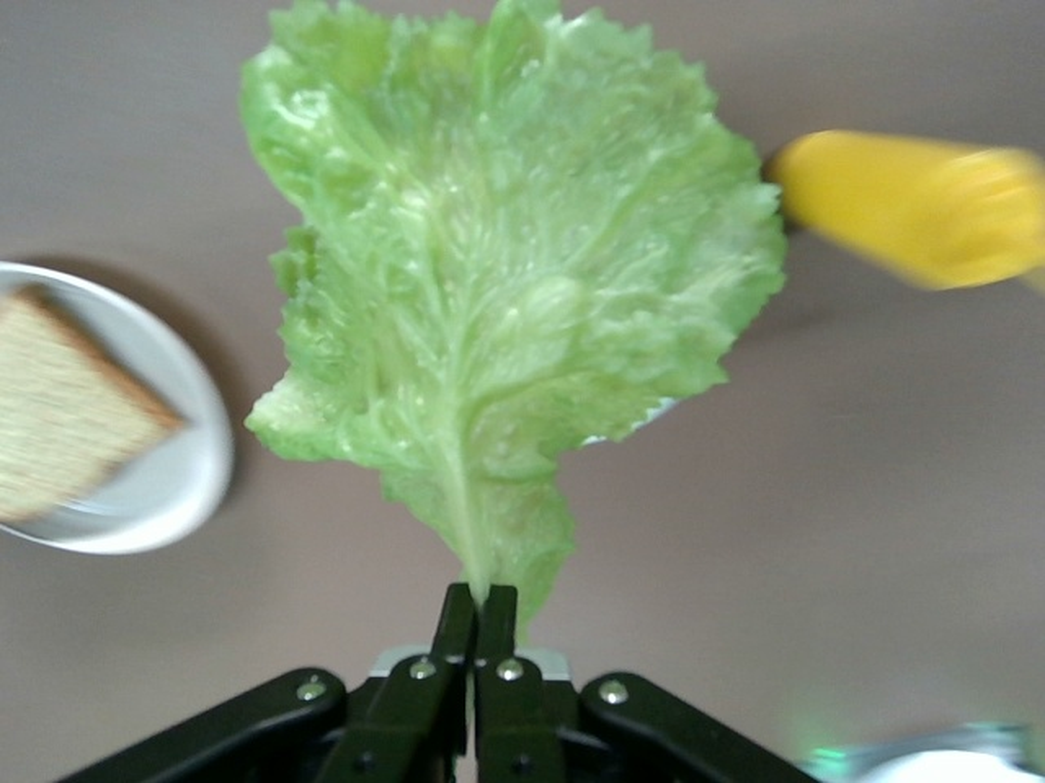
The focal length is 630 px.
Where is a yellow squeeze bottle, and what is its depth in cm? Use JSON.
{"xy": [913, 204], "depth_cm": 22.6}
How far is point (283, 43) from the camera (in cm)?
12.6
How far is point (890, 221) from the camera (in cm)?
23.7
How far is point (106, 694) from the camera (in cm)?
52.5
